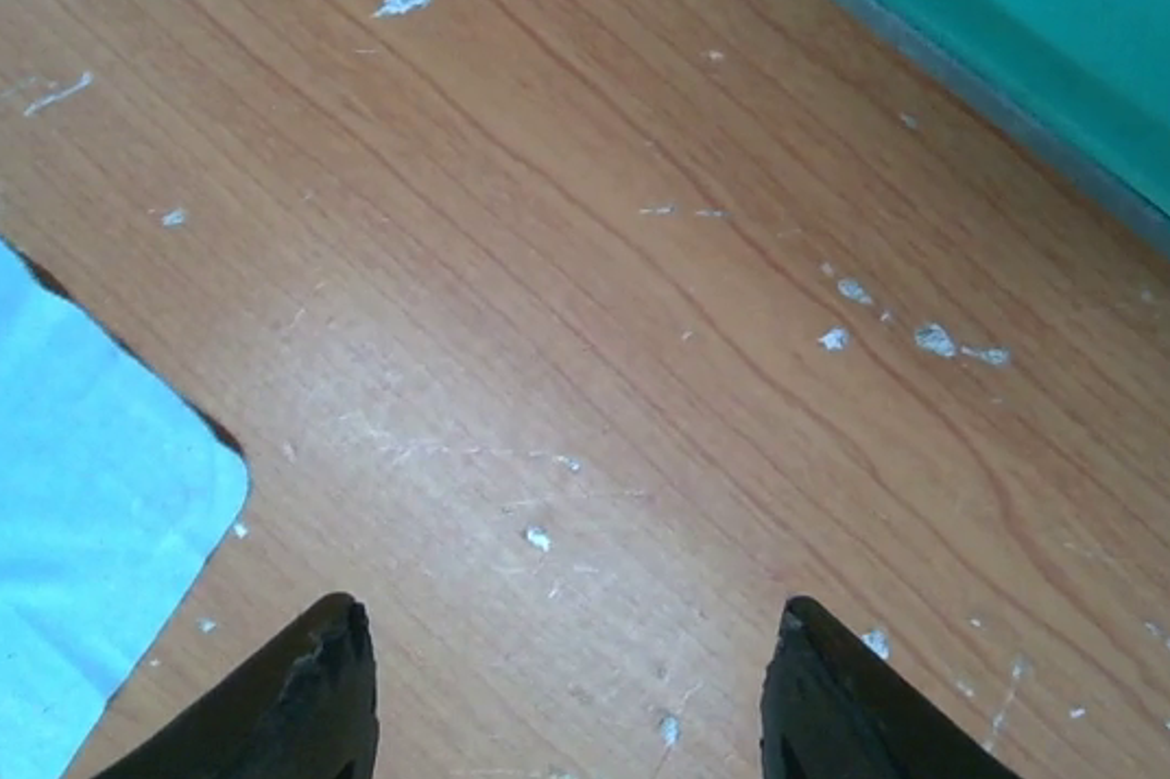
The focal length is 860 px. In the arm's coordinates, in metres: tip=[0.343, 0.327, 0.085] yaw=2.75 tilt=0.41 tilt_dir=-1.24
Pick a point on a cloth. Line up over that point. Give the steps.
Cloth: pixel (49, 496)
Going straight down, the gripper lands at: (673, 440)
Error right in the image ≈ -0.154 m
Error up in the image ≈ -0.026 m
Image right, in the arm's axes = (cos(yaw), sin(yaw)) = (cos(2.75), sin(2.75)) = (-0.924, 0.382)
Image up, in the arm's axes = (-sin(yaw), cos(yaw)) = (-0.382, -0.924)
Move = error right * image right + error up * image up = -0.154 * (-0.924, 0.382) + (-0.026) * (-0.382, -0.924) = (0.152, -0.035) m
Target = tip + move = (0.343, 0.327) + (0.152, -0.035) = (0.495, 0.292) m
Length of the move = sqrt(0.152^2 + (-0.035)^2) = 0.156 m
Lined up already (within 0.02 m)? 0.156 >= 0.02, so no
